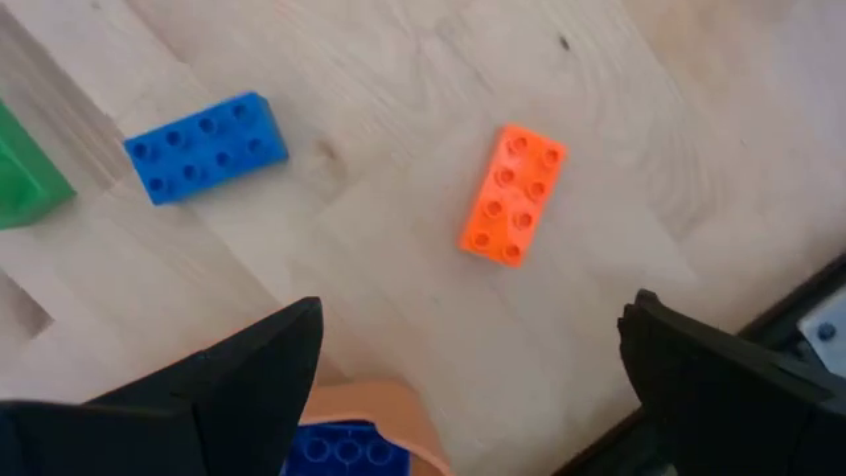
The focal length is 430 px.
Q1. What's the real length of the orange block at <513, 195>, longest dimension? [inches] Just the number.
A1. 2.5

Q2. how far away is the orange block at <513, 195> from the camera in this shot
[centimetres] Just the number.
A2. 20.2

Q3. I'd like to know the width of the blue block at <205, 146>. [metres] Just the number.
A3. 0.032

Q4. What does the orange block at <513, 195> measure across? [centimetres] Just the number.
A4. 3.3

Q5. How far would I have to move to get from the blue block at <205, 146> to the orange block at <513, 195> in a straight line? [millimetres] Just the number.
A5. 141

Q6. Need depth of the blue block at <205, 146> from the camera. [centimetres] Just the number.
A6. 18.8

